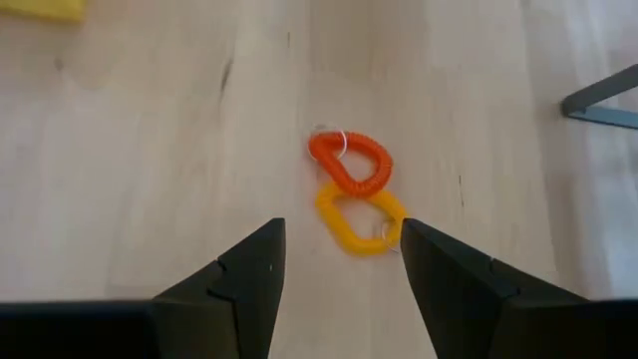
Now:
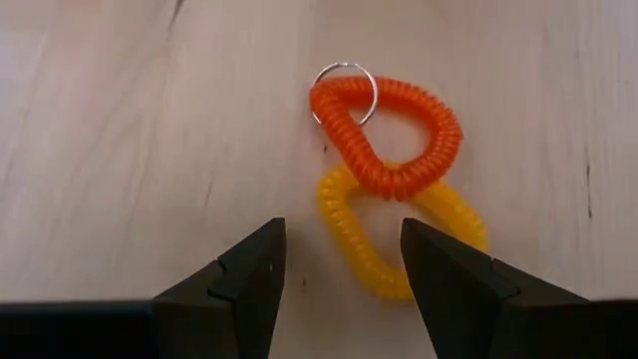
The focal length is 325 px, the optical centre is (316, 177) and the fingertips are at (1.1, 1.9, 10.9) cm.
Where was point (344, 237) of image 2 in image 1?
[333, 224]
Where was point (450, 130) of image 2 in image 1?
[386, 160]
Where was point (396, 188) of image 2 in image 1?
[362, 194]
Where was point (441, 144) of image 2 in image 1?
[382, 168]
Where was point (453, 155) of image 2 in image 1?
[389, 174]
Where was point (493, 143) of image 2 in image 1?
[410, 166]
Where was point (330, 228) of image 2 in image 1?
[324, 218]
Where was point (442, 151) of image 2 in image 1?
[383, 172]
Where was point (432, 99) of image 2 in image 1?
[376, 143]
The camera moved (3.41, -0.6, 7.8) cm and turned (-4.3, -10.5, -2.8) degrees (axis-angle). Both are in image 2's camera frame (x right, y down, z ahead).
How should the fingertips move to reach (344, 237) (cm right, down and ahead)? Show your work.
Match in image 1: (333, 224)
Lens distortion: small
Corrected for the turn = (333, 224) rotated by (4.3, 10.5, 2.8) degrees = (392, 202)
Parallax in x = 392 − 344 = 48 px
Pixels from centre = 392 − 316 = 76 px
Depth = (focal length × move right − pixels from centre × move ahead) / parallax = (325 × 3.41 − 76 × 7.8) / 48 = (1108.25 − 592.8) / 48 = 515.45 / 48 = 10.7 cm
Right of the camera = (x − centre x) × depth / focal length = (344 − 316) × 10.7 / 325 = 0.9 cm
Down from the camera = (y − centre y) × depth / focal length = (237 − 177) × 10.7 / 325 = 2.0 cm
From the fingertips = (right, down, depth) − fingertips = (0.9, 2.0, 10.7) − (1.1, 1.9, 10.9) = (-0.2, 0.1, -0.2) cm
Between the fingers? yes
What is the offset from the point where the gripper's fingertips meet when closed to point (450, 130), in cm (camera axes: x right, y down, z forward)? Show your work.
Match in image 1: (386, 160)
Lens distortion: small
Corrected for the turn = (386, 160) rotated by (4.3, 10.5, 2.8) degrees = (454, 139)
Parallax in y = 139 − 130 = 9 px, too small to triangulate
Depth ≈ 11.3 cm
Right of the camera = (x − centre x) × depth / focal length = (450 − 316) × 11.3 / 325 = 4.7 cm
Down from the camera = (y − centre y) × depth / focal length = (130 − 177) × 11.3 / 325 = -1.6 cm
From the fingertips = (right, down, depth) − fingertips = (4.7, -1.6, 11.3) − (1.1, 1.9, 10.9) = (3.6, -3.5, 0.4) cm
Between the fingers? no
